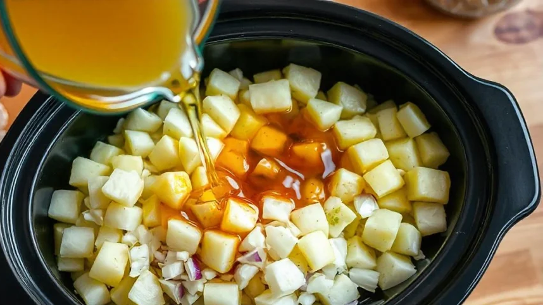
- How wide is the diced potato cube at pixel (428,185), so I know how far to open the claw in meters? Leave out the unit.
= 0.028
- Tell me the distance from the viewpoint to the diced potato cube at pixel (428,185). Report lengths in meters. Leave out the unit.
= 0.516
